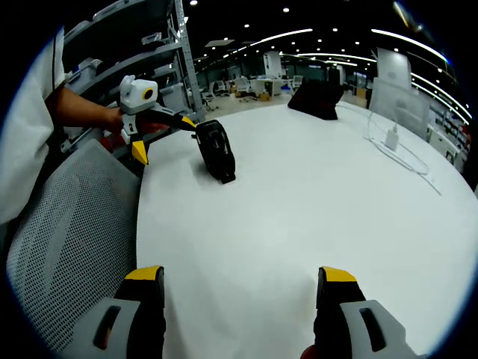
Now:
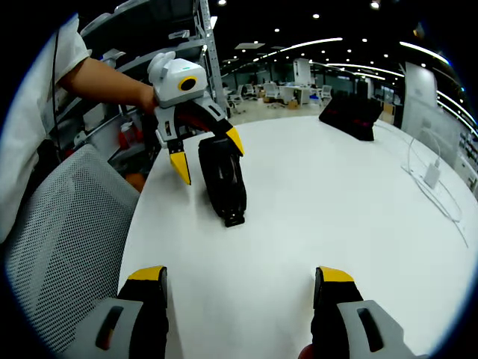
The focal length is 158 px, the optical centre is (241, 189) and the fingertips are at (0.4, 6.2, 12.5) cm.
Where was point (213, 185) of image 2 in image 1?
[211, 155]
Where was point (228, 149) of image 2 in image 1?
[218, 128]
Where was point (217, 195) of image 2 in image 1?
[213, 163]
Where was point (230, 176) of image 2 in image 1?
[222, 147]
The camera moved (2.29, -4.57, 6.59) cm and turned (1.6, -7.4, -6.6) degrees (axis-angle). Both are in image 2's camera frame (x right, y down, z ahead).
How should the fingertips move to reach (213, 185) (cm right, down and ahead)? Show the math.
Same point in image 1: (211, 155)
Lens distortion: too large to triangulate
Depth ≈ 18.6 cm
Right of the camera = (x - centre x) · depth / focal length = (213 - 241) · 18.6 / 158 = -3.3 cm
Down from the camera = (y - centre y) · depth / focal length = (185 - 189) · 18.6 / 158 = -0.5 cm
From the fingertips = (right, down, depth) - fingertips = (-3.3, -0.5, 18.6) - (0.4, 6.2, 12.5) = (-3.7, -6.7, 6.1) cm
Between the fingers? no
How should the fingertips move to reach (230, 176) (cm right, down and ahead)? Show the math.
Same point in image 1: (222, 147)
Lens distortion: small
With the camera's turn undone = (222, 147) rotated by (-1.6, 7.4, 6.6) degrees = (247, 151)
Disparity in y = 151 - 176 = -25 px
Pixels from centre = 151 - 189 = -38 px
Depth = (focal length · move down - pixels from centre · move ahead) / disparity = (158 · (-4.57) - (-38) · 6.59) / (-25) = (-722.06 - (-250.42)) / (-25) = -471.64 / (-25) = 18.9 cm
Right of the camera = (x - centre x) · depth / focal length = (230 - 241) · 18.9 / 158 = -1.3 cm
Down from the camera = (y - centre y) · depth / focal length = (176 - 189) · 18.9 / 158 = -1.6 cm
From the fingertips = (right, down, depth) - fingertips = (-1.3, -1.6, 18.9) - (0.4, 6.2, 12.5) = (-1.7, -7.8, 6.4) cm
Between the fingers? no
